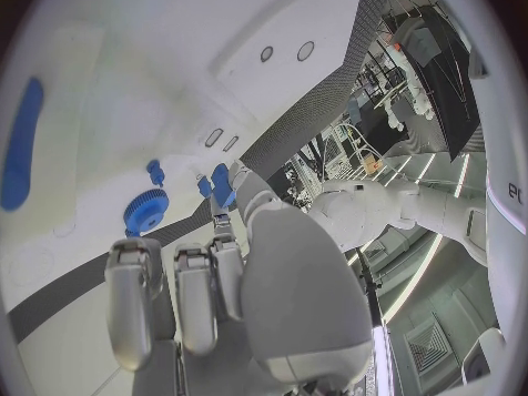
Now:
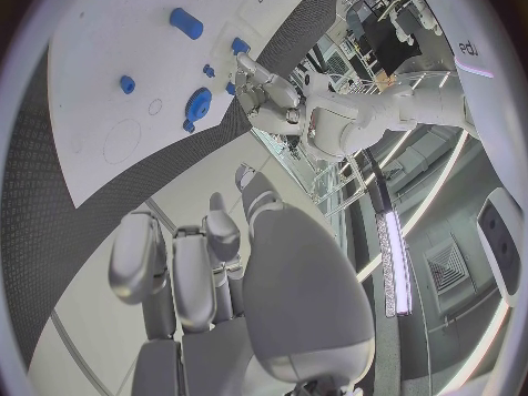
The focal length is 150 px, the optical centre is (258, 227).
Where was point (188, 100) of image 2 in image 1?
[126, 207]
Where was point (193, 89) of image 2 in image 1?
[134, 194]
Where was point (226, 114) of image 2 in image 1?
[200, 207]
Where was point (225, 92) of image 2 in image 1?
[195, 189]
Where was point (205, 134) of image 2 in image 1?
[169, 228]
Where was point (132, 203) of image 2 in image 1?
[67, 300]
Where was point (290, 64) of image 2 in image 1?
[288, 152]
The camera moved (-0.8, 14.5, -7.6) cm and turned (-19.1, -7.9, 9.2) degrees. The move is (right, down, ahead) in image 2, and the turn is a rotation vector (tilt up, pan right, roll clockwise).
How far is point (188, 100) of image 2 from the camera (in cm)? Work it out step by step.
In image 1: (126, 207)
Lens distortion: too large to triangulate
Estimated depth: about 21.7 cm
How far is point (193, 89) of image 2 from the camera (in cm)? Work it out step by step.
In image 1: (134, 194)
Lens distortion: too large to triangulate
Estimated depth: about 20.6 cm
